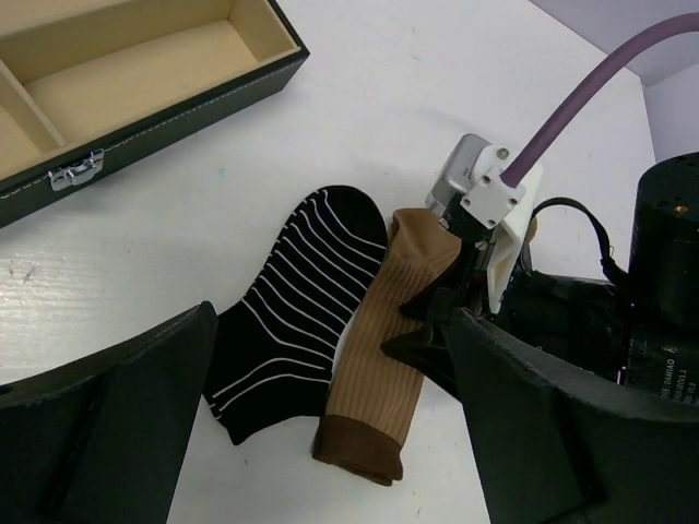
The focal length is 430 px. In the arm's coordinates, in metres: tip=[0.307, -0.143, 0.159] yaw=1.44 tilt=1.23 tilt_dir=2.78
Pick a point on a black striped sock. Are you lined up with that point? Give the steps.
Black striped sock: at (270, 373)
Spot straight below the gripper: (210, 344)
Gap right in the picture ≈ 0.040 m
Gap up in the picture ≈ -0.017 m
Picture right, in the arm's axes = (cos(yaw), sin(yaw)) = (cos(1.44), sin(1.44)) = (0.130, 0.991)
Picture up, in the arm's axes = (-sin(yaw), cos(yaw)) = (-0.991, 0.130)
Move = gap right × picture right + gap up × picture up = 0.040 × (0.130, 0.991) + (-0.017) × (-0.991, 0.130) = (0.022, 0.037) m
Target = tip + move = (0.307, -0.143) + (0.022, 0.037) = (0.329, -0.106) m
Distance to move = √(0.022² + 0.037²) = 0.043 m
Lined up (within 0.02 m)? 0.043 ≥ 0.02, so no
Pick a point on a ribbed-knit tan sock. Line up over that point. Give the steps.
Ribbed-knit tan sock: at (375, 390)
Spot straight below the gripper: (210, 344)
Gap right in the picture ≈ 0.120 m
Gap up in the picture ≈ -0.027 m
Picture right, in the arm's axes = (cos(yaw), sin(yaw)) = (cos(1.44), sin(1.44)) = (0.130, 0.991)
Picture up, in the arm's axes = (-sin(yaw), cos(yaw)) = (-0.991, 0.130)
Move = gap right × picture right + gap up × picture up = 0.120 × (0.130, 0.991) + (-0.027) × (-0.991, 0.130) = (0.042, 0.115) m
Target = tip + move = (0.307, -0.143) + (0.042, 0.115) = (0.349, -0.028) m
Distance to move = √(0.042² + 0.115²) = 0.122 m
Already lined up (within 0.02 m)? 0.122 ≥ 0.02, so no
